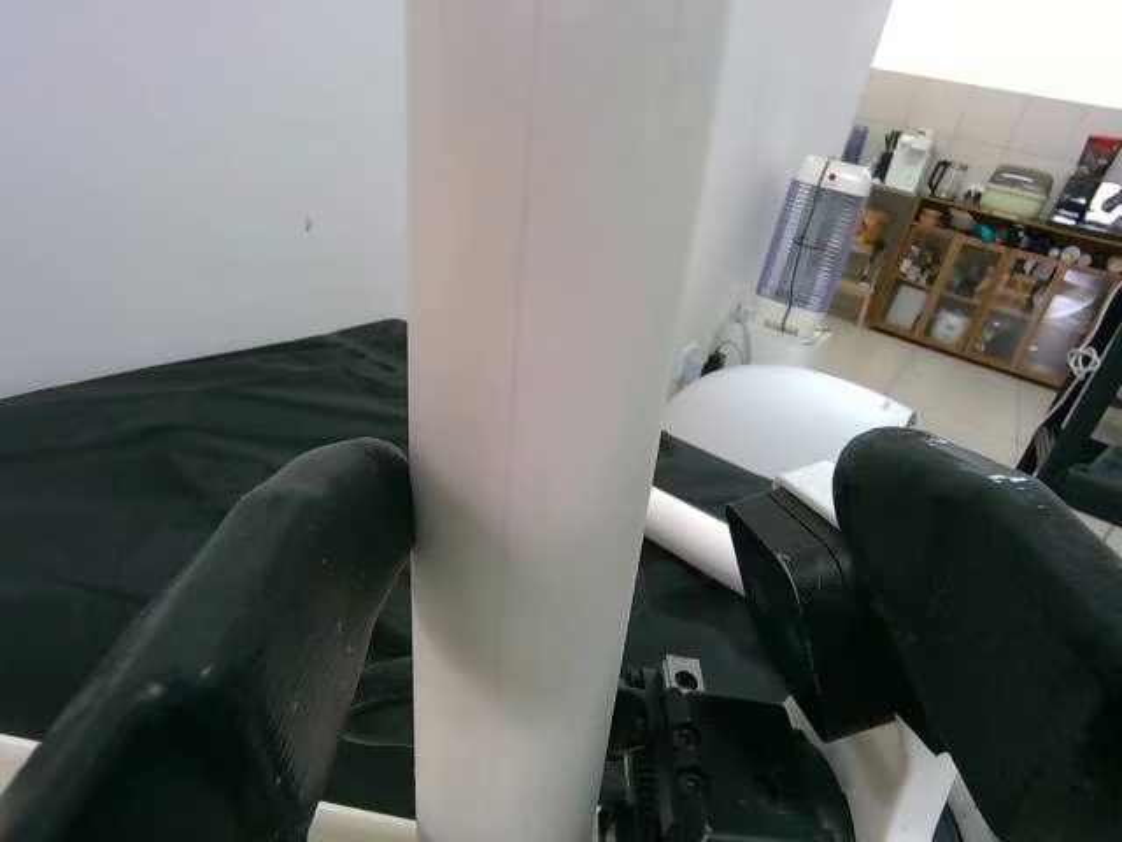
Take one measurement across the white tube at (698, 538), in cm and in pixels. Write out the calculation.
Physical size ≈ 3.6 cm
Opposite edges: (686, 560), (711, 517)
Size in pixels = √((711 − 686)² + (560 − 517)²) = 50 px
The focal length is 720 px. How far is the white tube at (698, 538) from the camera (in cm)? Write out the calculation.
Distance from the camera = focal length × physical size / size in pixels = 720 × 3.6 / 50 = 51.8 cm
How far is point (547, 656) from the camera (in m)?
0.097
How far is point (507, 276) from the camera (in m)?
0.076
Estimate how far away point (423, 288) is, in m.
0.082
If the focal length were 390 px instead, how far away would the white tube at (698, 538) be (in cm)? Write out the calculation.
Distance from the camera = focal length × physical size / size in pixels = 390 × 3.6 / 50 = 28.1 cm
